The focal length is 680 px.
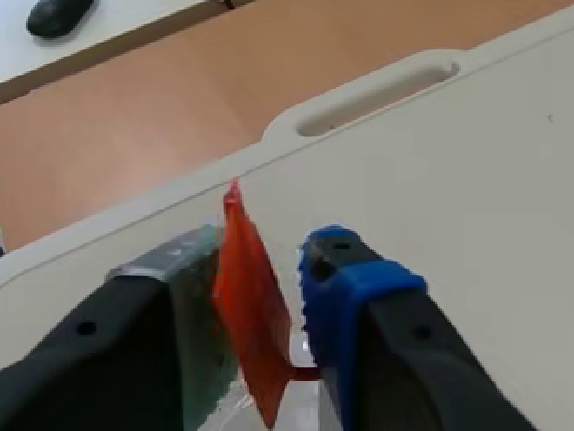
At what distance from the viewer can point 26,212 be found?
0.70 metres

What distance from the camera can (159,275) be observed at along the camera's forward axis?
103mm

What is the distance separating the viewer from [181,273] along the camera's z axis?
0.10 metres

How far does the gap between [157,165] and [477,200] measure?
444 millimetres

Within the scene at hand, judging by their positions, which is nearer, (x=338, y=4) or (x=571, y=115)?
(x=571, y=115)

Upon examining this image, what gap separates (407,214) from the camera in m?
0.34

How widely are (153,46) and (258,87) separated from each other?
0.538ft

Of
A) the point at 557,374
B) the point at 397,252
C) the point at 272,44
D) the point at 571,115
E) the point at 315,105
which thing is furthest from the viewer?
the point at 272,44

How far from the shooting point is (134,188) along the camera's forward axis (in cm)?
69.8

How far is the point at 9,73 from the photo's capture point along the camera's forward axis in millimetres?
844

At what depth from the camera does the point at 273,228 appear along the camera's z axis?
0.34 meters

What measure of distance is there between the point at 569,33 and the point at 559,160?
0.10 m

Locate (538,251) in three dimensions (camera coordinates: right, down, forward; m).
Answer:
(0.117, 0.017, 0.308)

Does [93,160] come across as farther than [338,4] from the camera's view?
No

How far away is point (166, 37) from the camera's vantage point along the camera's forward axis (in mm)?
846

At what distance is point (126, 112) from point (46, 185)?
0.12 metres

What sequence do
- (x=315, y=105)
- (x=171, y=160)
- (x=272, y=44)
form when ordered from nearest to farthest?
1. (x=315, y=105)
2. (x=171, y=160)
3. (x=272, y=44)

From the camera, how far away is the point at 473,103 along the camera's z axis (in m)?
0.37

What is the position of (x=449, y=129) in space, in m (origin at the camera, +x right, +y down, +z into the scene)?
(0.088, -0.046, 0.363)

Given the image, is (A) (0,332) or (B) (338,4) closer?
(A) (0,332)

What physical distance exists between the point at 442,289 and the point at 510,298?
30mm

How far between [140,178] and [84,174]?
63 millimetres

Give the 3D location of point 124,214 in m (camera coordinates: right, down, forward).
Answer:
(-0.085, 0.000, 0.366)
